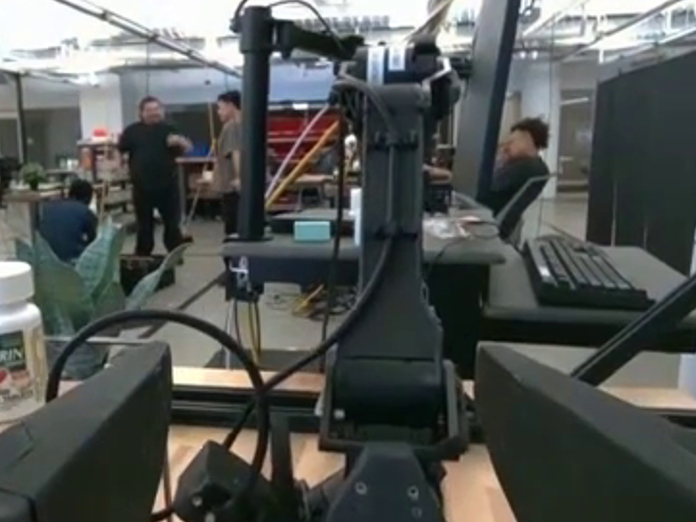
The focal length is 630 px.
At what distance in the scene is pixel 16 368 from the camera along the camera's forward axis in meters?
0.36

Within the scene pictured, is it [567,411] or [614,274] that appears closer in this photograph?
[567,411]

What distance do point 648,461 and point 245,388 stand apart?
2.335 ft

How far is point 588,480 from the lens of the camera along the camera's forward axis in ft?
0.26

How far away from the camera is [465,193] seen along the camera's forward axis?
96.3 centimetres

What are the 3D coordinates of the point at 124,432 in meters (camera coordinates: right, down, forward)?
(-0.029, 0.022, 0.078)

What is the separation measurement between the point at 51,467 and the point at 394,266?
335 millimetres

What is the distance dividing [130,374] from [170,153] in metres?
4.93

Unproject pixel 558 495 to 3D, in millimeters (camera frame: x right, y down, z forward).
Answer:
(27, 31, 85)

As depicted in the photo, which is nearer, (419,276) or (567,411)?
(567,411)

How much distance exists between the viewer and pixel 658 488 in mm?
67

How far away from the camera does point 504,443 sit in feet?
0.33

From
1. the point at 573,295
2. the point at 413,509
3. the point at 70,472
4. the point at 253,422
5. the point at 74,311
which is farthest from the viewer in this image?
the point at 573,295

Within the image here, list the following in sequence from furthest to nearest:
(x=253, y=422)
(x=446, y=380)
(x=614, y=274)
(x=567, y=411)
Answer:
(x=614, y=274)
(x=253, y=422)
(x=446, y=380)
(x=567, y=411)

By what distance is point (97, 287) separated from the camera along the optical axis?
588mm

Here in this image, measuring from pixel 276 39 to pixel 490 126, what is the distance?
0.38 m

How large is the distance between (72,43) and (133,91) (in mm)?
623

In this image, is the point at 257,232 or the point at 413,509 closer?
the point at 413,509

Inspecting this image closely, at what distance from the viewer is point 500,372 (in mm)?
100

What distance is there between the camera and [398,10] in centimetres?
482.3

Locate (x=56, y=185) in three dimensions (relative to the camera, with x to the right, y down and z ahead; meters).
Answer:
(-2.189, -0.567, 4.458)

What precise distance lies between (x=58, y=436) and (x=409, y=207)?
345 millimetres

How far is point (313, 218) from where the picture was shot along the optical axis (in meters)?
1.11
